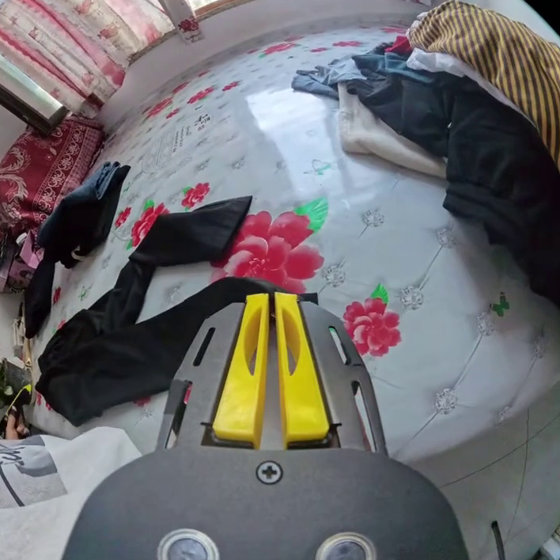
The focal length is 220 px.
Question: dist the point at (181, 244) to the point at (374, 265) (cm)? Number only.
Answer: 33.0

Question: Find the real distance, not the image one, between the point at (260, 229) and the point at (95, 300). Report lengths in cm. Number only.
Answer: 51.1

Question: What's the distance between the point at (115, 225) and the point at (358, 217) (cm)? Number only.
Answer: 69.8

Question: Give me the depth of the point at (181, 244). Report lengths in cm. Number only.
Answer: 38.6

